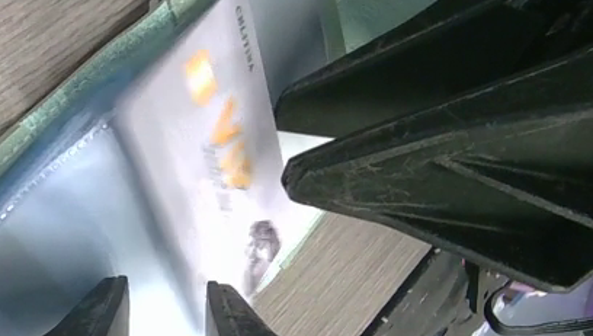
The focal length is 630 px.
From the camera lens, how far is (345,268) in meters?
0.265

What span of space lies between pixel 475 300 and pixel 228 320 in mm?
313

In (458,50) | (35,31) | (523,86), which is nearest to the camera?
(35,31)

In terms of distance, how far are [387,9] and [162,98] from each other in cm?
11.5

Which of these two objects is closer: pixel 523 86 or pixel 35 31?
pixel 35 31

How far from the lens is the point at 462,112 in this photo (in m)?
0.152

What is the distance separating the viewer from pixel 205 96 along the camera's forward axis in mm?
150

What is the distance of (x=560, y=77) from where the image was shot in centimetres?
14.7

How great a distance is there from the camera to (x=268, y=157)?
7.24 inches

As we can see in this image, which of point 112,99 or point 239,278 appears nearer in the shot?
point 112,99

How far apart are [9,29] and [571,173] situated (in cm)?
13.5

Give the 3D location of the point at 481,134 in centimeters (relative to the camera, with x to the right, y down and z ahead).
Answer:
(4.0, -0.7, 15.0)

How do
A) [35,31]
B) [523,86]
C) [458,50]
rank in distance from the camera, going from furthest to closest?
[458,50] > [523,86] > [35,31]

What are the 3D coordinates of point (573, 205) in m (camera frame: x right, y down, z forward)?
(0.065, 0.010, 0.164)

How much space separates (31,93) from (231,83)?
0.171 ft

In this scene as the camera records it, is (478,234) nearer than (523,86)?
No

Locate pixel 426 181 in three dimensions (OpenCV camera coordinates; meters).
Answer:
(0.031, 0.004, 0.164)

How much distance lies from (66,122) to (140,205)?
0.026 meters

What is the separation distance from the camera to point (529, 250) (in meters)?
0.180

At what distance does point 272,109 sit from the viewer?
0.602 feet

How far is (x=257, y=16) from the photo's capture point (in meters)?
0.169

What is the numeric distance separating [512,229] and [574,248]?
1.5 cm

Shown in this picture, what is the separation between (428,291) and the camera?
1.149 ft
